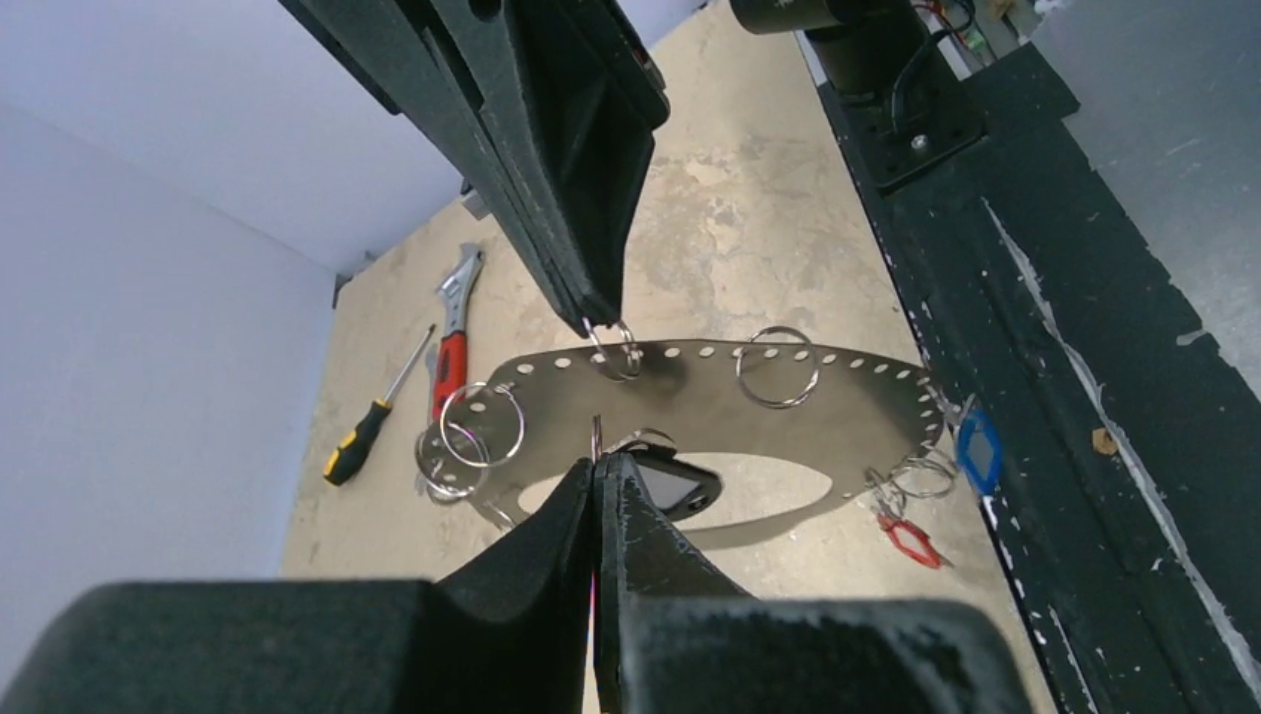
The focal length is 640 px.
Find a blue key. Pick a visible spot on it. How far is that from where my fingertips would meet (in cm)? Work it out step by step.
Where the fingertips would meet: pixel (605, 467), depth ≈ 14.8 cm
Blue key: pixel (977, 451), depth ≈ 31.2 cm
Forward = object depth - fingertip depth = 31.2 - 14.8 = 16.4 cm
Right of the fingertips ≈ 17.4 cm
Down from the fingertips ≈ 1.9 cm
Distance = √(forward² + right² + down²) = √(16.4² + 17.4² + 1.9²) = 24.0 cm
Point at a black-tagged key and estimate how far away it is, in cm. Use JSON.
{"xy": [675, 482], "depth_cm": 15.9}
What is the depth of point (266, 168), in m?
0.81
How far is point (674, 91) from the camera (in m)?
0.60
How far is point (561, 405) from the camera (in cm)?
15.3
